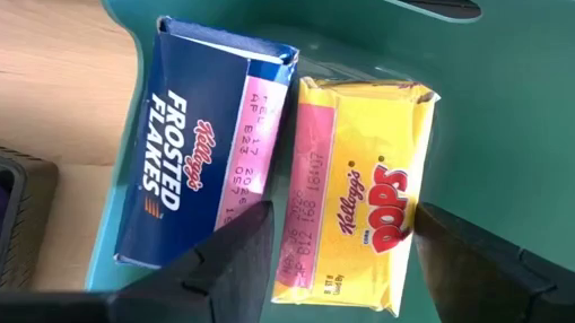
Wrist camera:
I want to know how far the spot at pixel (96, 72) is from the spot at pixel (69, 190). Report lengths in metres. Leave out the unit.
0.075
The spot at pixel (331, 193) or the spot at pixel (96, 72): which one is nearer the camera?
spot at pixel (331, 193)
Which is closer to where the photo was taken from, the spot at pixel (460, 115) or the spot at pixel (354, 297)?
spot at pixel (354, 297)
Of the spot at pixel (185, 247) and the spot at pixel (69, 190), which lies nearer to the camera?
spot at pixel (185, 247)
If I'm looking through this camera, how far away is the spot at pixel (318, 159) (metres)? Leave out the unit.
0.105
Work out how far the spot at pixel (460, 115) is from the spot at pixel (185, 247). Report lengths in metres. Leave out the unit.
0.160
